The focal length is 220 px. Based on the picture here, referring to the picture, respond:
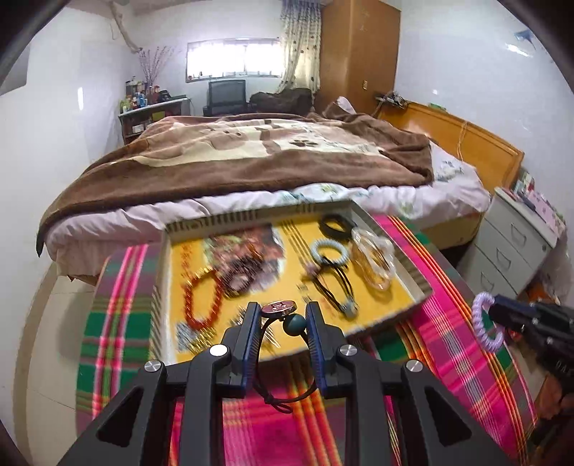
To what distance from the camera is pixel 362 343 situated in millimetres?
220

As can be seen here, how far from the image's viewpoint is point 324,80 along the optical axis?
1.864 meters

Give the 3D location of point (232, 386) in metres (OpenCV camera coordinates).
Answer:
(-0.018, 0.048, 0.066)

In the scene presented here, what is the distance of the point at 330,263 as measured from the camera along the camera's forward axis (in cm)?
29.0

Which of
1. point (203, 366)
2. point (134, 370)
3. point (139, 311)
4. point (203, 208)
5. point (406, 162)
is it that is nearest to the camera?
point (203, 366)

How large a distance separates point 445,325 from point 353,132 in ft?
4.964

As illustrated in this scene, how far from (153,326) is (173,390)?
5.88 inches

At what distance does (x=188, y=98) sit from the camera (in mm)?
1765

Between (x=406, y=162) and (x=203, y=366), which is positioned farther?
(x=406, y=162)

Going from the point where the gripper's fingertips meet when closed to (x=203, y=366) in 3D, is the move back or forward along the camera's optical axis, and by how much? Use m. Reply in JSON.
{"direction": "back", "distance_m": 0.062}

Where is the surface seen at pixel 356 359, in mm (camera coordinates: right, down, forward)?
(27, 40, 72)

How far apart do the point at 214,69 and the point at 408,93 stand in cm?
209.5

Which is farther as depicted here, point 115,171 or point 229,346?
point 115,171

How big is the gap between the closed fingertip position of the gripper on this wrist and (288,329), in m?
0.019

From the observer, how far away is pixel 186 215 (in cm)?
48.3

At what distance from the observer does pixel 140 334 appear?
20.4 centimetres

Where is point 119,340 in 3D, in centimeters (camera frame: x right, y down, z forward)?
(-19.5, 10.7, 19.2)

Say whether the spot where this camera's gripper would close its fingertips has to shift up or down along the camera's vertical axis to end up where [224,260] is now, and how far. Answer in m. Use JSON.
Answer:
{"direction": "up", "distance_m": 0.022}

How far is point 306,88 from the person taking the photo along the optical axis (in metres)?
2.000

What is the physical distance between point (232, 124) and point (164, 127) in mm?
481

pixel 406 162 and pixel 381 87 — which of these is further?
pixel 381 87

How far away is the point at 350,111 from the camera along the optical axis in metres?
1.612

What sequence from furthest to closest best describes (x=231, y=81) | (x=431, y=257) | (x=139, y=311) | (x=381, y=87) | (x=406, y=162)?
(x=231, y=81)
(x=381, y=87)
(x=406, y=162)
(x=431, y=257)
(x=139, y=311)

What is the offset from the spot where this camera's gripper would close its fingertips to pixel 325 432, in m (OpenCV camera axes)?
(0.038, 0.130, 0.017)

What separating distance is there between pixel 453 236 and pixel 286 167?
30.90 inches

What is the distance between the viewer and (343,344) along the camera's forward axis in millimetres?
85

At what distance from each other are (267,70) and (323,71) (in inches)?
26.26
